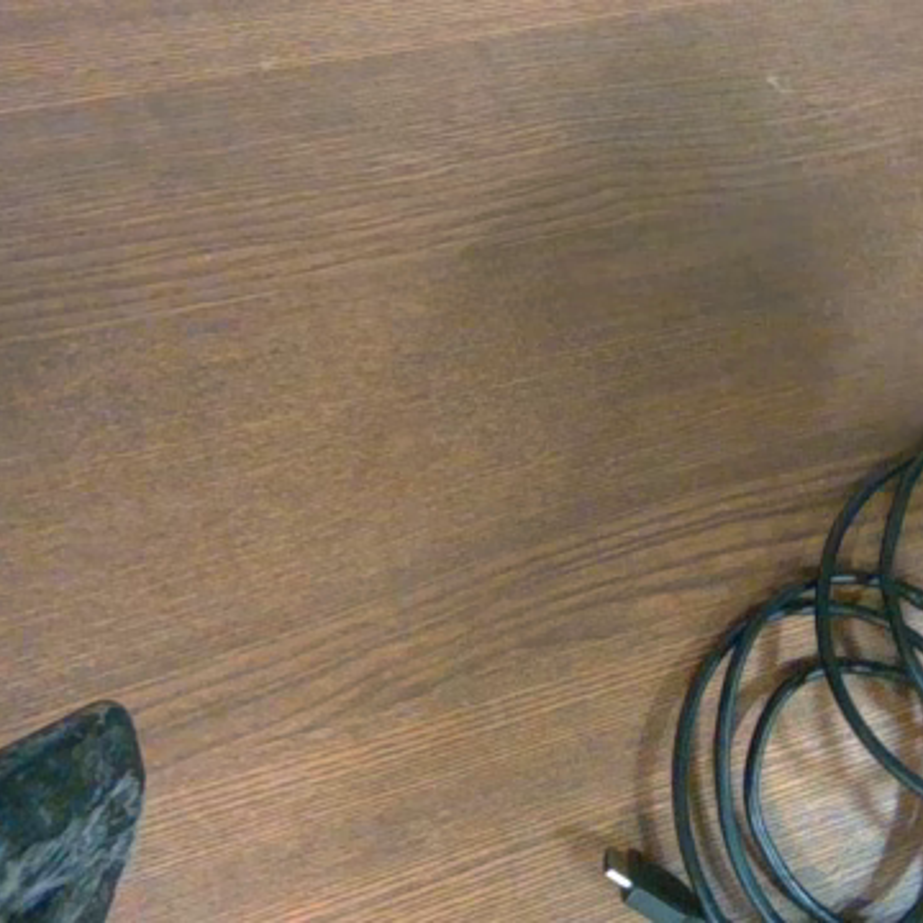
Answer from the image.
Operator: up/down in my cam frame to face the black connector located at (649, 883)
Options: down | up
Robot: down
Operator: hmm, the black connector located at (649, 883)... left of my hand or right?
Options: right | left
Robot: right
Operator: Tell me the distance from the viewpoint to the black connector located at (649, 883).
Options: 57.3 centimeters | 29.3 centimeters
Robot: 29.3 centimeters
